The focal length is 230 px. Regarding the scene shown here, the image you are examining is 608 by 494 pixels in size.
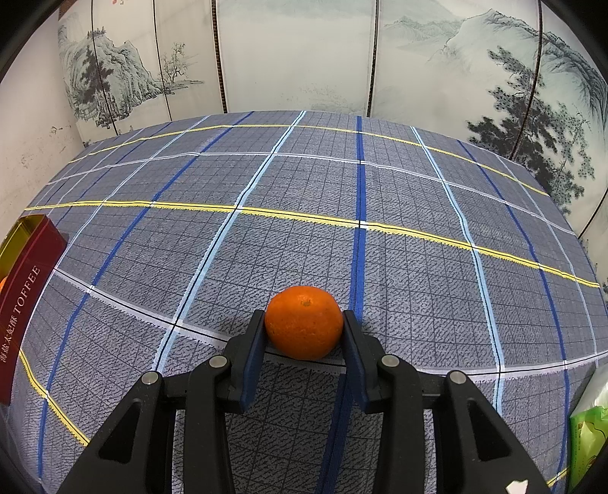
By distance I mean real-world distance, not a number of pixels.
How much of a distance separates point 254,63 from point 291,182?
0.65m

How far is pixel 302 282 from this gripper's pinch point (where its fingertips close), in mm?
26

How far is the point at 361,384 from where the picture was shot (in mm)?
68

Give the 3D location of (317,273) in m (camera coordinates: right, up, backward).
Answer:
(0.010, -0.010, -0.149)

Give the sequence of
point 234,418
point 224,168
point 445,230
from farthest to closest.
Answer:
point 224,168 > point 445,230 > point 234,418

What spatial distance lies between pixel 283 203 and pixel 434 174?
190 mm

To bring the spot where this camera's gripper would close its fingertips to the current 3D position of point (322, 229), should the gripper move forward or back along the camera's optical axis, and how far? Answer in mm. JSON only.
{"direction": "forward", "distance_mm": 45}

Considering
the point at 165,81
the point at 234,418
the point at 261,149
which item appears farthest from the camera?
the point at 165,81

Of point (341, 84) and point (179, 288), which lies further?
point (341, 84)

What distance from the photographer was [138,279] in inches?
5.70

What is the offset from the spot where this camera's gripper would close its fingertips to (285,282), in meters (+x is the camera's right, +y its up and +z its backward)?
(-0.012, 0.021, -0.016)

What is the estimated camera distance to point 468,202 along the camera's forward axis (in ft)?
0.67

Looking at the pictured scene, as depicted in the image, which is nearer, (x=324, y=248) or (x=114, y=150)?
(x=324, y=248)

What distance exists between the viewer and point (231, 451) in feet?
0.27

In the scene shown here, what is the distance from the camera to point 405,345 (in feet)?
0.38

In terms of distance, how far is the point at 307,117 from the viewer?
14.07 inches

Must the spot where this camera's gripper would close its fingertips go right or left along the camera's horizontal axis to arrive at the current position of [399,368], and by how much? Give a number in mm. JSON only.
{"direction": "right", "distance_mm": 33}

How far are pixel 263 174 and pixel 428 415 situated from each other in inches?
9.56

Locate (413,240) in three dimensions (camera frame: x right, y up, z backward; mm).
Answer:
(87, 13, -167)

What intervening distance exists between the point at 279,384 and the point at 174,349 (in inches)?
2.55

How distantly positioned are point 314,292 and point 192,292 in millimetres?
84

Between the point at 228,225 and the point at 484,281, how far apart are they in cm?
20.9

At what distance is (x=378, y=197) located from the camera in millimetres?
202

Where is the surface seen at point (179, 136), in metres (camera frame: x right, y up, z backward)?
(-0.220, 0.218, -0.336)

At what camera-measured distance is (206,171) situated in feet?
0.78

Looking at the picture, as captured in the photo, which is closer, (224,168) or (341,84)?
(224,168)

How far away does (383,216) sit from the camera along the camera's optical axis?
18.4 centimetres
